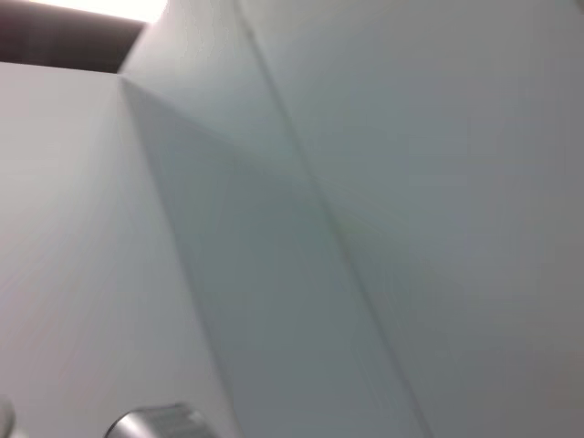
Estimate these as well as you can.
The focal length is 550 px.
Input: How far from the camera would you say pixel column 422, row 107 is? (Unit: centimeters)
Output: Approximately 65.0 centimeters.
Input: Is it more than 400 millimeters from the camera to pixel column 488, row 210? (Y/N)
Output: Y.
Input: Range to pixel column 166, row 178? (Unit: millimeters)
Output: Approximately 1089 millimeters.
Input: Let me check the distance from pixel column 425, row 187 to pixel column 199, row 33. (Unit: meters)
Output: Approximately 0.547 meters.
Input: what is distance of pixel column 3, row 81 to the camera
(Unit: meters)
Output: Approximately 1.068 meters.
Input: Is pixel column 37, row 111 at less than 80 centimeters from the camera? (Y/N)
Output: N.
